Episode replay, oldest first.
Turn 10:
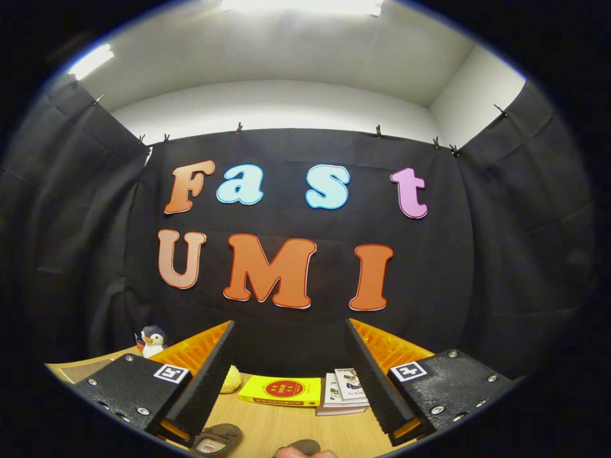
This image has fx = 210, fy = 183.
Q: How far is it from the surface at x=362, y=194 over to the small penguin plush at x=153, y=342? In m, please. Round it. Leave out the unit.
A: 1.12
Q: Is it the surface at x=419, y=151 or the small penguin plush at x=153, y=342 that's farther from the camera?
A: surface at x=419, y=151
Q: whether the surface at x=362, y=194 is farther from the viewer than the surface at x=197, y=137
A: No.
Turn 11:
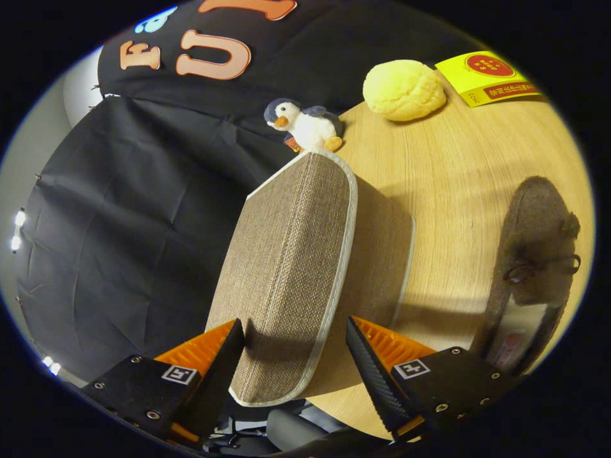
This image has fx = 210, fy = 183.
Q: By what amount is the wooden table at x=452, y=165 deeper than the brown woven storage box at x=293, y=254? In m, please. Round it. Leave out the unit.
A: 0.09
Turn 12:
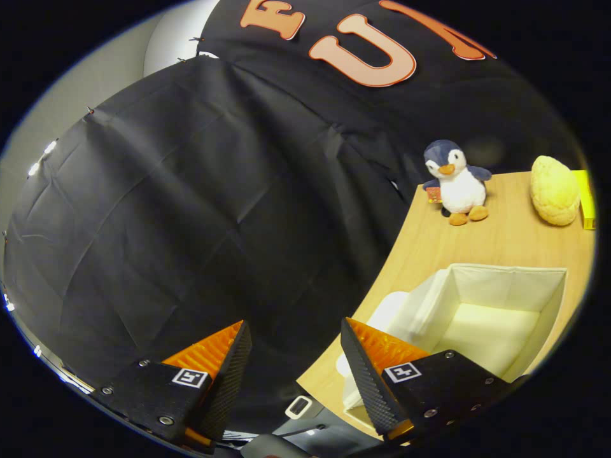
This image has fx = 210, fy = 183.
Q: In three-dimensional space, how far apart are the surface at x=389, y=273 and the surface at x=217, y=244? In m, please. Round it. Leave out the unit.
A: 0.56
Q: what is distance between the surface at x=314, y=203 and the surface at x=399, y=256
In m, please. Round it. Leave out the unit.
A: 0.46
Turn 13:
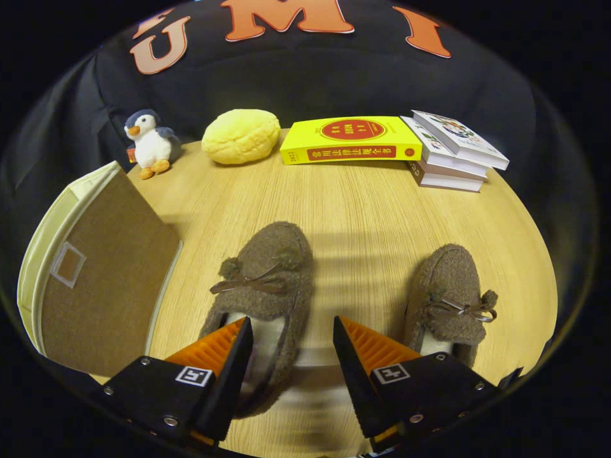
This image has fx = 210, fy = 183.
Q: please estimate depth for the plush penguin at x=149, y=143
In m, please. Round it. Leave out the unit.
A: 0.38
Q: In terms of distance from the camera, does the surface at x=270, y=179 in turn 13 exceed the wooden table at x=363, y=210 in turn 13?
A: Yes.
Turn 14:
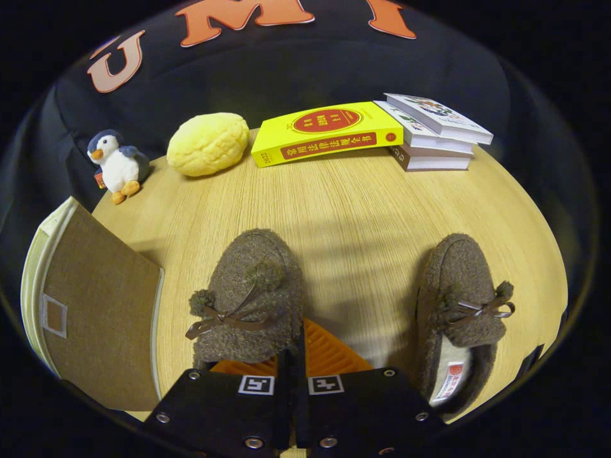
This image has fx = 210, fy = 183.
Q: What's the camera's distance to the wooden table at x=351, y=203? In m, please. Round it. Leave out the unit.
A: 0.28
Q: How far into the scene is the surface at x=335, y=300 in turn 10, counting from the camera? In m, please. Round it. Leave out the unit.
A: 0.78
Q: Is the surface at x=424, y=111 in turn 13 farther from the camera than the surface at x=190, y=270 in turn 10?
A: No.
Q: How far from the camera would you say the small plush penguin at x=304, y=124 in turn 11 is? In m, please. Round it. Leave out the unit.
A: 0.45
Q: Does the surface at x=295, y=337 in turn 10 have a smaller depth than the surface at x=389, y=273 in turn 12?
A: No.
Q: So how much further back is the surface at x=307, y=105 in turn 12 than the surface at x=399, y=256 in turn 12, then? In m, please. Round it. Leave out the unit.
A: 0.25
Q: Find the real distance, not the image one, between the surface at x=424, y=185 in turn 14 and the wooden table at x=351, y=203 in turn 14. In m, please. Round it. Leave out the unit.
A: 0.13
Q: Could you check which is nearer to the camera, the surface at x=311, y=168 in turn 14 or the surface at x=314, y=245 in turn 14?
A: surface at x=314, y=245 in turn 14
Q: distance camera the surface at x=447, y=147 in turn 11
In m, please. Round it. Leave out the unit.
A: 0.24
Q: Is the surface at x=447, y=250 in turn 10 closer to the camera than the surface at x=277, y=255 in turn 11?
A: No.
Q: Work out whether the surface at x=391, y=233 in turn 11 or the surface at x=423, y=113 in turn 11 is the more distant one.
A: surface at x=423, y=113 in turn 11
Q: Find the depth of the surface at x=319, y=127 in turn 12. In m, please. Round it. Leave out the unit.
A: 0.80
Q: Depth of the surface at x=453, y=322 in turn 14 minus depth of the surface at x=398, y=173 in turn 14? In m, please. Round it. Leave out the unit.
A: -0.20
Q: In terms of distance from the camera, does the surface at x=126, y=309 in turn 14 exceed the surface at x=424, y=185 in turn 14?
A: No.
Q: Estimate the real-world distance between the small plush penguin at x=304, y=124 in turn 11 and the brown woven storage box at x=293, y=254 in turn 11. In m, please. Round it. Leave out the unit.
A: 0.44
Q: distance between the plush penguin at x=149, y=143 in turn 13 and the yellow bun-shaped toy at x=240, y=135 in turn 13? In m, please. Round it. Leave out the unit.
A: 0.28
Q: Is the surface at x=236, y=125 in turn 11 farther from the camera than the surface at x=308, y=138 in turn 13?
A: Yes.
